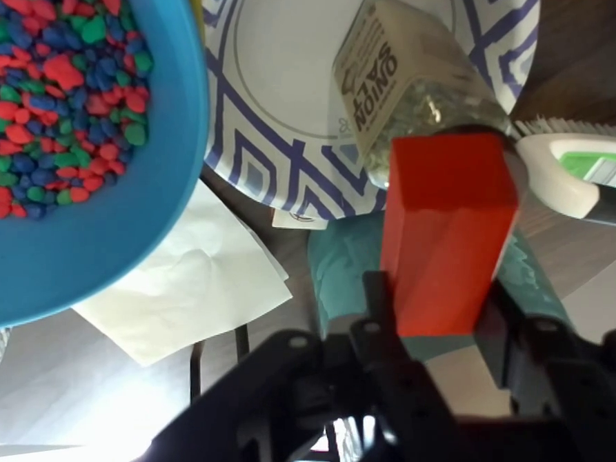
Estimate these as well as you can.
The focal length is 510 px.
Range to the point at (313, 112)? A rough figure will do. 25 cm
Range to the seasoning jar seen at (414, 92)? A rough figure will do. 17 cm
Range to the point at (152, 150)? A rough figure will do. 18 cm
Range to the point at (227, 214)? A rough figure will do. 29 cm
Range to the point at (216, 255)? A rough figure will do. 31 cm
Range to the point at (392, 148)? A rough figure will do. 14 cm
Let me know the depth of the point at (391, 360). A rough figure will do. 11 cm
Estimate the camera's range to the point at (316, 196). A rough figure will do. 25 cm
